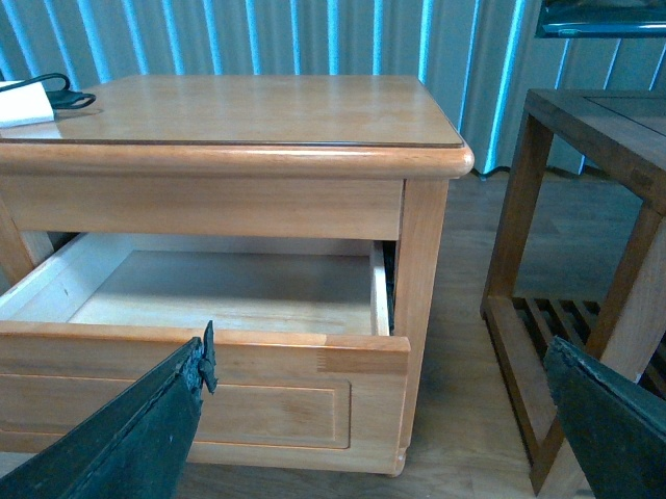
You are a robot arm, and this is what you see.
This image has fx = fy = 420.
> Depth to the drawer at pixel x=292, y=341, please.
27.5 cm
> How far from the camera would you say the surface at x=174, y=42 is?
152.5 cm
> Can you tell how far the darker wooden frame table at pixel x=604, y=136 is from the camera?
44.1 cm
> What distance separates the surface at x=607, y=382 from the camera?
8.0 cm
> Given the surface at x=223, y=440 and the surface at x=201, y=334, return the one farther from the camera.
The surface at x=223, y=440
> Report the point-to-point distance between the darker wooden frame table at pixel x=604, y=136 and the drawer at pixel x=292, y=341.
40.3 cm
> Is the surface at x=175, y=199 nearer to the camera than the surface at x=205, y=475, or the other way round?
The surface at x=175, y=199
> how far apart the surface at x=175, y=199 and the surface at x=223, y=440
20.8 cm
